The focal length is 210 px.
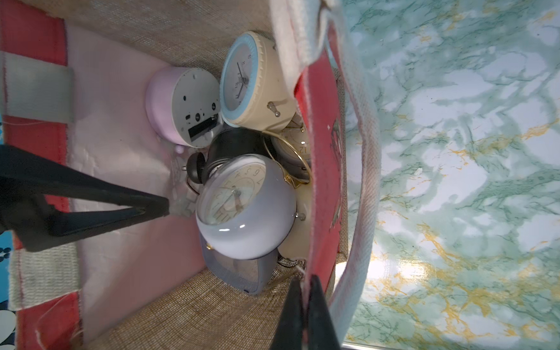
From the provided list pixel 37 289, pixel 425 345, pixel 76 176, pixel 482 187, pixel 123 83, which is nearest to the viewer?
pixel 76 176

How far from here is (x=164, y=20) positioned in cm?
18.0

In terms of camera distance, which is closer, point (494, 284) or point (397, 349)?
point (494, 284)

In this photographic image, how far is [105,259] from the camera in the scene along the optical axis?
20.1 cm

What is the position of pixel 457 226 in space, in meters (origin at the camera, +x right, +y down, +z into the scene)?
(0.222, 0.060, 0.257)

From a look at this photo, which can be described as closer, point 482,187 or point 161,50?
point 161,50

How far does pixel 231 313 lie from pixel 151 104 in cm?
22.0

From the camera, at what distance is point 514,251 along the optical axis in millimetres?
239

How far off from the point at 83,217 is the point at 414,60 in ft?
1.181

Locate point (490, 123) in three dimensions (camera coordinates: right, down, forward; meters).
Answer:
(0.251, -0.057, 0.240)

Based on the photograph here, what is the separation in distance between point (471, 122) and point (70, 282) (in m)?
0.428

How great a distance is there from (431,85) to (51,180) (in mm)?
356

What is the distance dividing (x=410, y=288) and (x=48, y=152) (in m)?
0.399

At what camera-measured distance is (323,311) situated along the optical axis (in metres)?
0.074

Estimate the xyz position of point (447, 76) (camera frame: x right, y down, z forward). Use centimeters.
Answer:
(20.9, -11.4, 25.4)

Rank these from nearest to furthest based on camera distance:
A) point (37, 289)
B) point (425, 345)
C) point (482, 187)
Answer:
1. point (37, 289)
2. point (482, 187)
3. point (425, 345)

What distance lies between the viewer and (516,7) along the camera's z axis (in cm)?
22.7

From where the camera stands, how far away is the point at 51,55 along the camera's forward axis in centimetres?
16.3

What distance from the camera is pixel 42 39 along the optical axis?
0.514 feet

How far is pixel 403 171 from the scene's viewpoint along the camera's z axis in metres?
0.277

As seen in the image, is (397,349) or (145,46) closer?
(145,46)

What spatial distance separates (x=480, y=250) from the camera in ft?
0.821

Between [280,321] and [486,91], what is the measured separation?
0.329 meters
